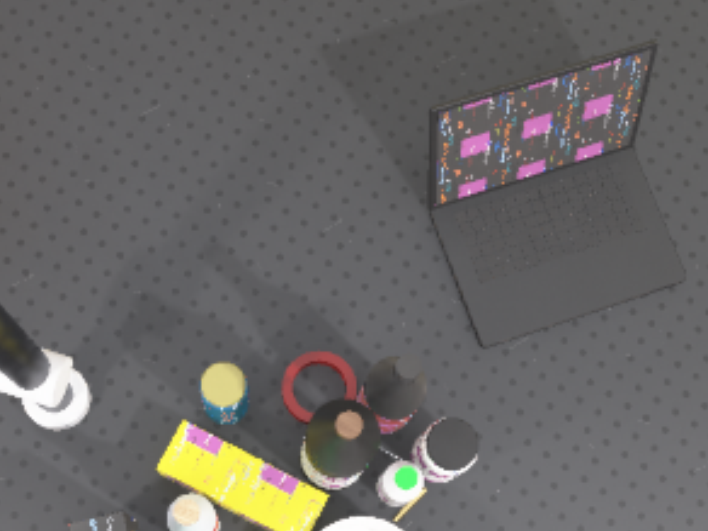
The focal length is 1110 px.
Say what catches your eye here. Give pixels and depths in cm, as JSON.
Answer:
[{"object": "bottle", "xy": [394, 391], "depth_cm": 132.4}, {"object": "jar", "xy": [224, 394], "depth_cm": 139.2}]

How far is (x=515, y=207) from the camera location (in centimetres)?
164.4

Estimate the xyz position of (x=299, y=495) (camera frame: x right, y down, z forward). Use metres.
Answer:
(-0.072, 0.302, 1.433)

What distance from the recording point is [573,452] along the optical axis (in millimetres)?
1554

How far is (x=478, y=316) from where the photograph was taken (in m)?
1.590

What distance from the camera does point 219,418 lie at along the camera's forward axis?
1.471 metres

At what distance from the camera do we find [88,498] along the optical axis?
147.9 cm

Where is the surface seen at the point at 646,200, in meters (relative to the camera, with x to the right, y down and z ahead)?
(0.433, -0.095, 1.665)

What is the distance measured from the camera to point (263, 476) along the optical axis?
1437 millimetres

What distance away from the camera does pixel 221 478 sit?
143.1cm

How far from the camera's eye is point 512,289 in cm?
160.6
